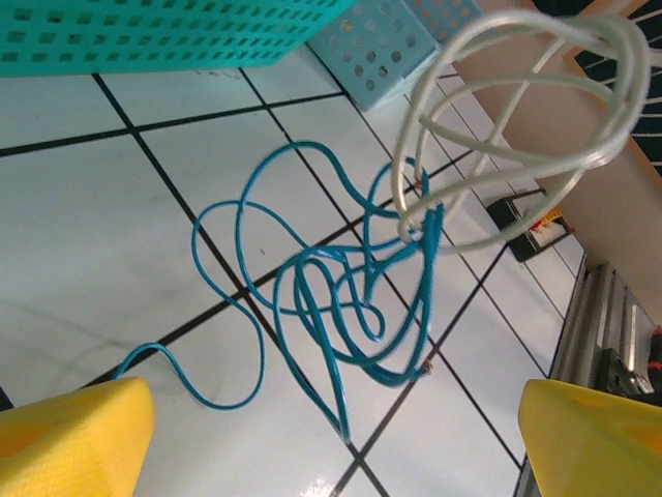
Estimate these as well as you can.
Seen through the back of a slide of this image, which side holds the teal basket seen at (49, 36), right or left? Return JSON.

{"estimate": "right"}

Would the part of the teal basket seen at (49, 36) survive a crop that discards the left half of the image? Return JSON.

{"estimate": "no"}

